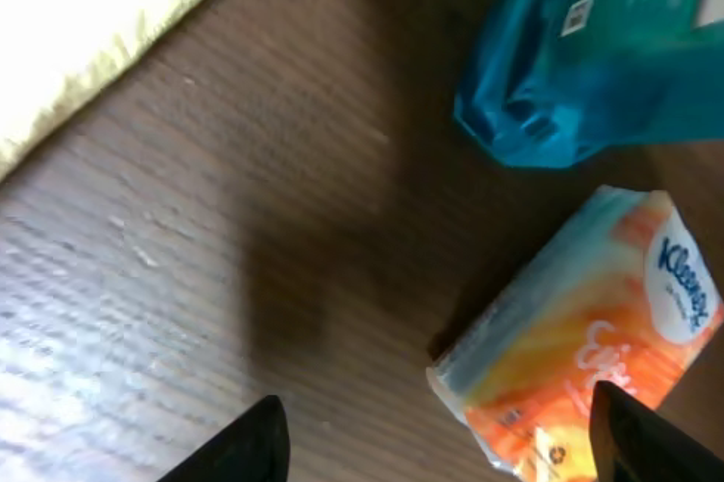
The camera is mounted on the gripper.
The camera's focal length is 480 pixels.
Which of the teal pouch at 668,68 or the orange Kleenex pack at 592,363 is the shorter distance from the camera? teal pouch
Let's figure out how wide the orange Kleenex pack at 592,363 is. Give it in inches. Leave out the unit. 2.1
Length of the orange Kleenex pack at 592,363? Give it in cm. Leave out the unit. 7.7
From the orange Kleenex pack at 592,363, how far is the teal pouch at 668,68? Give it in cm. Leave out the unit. 7.5
